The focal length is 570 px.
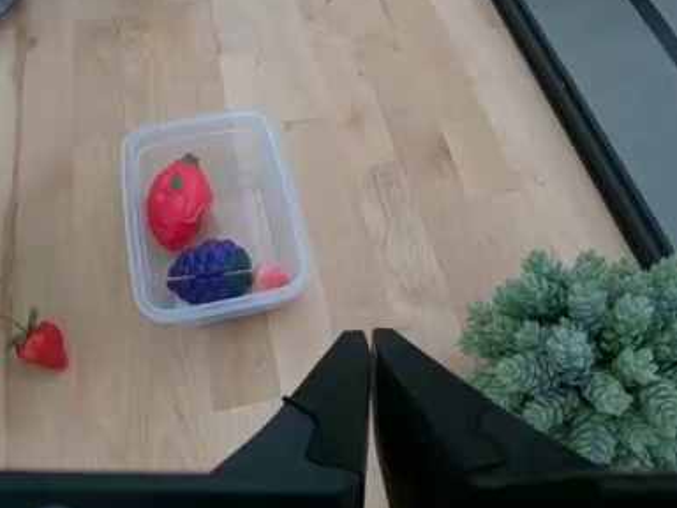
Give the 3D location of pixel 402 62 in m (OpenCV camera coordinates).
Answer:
(0.063, -0.189, 0.569)

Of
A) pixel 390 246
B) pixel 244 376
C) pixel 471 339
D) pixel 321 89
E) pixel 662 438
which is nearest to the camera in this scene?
pixel 662 438

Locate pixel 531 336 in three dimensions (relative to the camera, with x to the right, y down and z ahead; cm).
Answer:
(10.1, 4.3, 30.6)

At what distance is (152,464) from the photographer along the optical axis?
36.9 cm

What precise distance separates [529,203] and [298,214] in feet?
0.66

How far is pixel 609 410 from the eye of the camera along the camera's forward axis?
281 mm

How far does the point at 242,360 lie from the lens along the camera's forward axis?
0.41 meters

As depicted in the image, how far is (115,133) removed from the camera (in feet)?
1.66

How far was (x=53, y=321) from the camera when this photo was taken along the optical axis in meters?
0.41

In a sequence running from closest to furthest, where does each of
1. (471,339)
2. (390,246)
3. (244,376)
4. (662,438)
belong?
(662,438), (471,339), (244,376), (390,246)

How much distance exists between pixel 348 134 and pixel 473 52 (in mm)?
170

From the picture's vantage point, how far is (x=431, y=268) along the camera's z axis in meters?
0.46

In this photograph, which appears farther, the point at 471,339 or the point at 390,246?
the point at 390,246

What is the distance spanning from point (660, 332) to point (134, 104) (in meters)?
0.46

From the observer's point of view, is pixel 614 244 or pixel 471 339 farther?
pixel 614 244

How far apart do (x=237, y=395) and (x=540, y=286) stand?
0.697 feet

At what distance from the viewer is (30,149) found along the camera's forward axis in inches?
19.31

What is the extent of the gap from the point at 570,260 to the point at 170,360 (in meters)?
0.32

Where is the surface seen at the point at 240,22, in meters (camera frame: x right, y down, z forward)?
(-0.102, -0.240, 0.587)

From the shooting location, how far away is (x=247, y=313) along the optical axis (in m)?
0.43

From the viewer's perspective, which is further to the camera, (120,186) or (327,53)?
(327,53)

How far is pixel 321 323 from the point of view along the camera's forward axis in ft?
1.40

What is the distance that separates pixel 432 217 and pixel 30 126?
14.53 inches
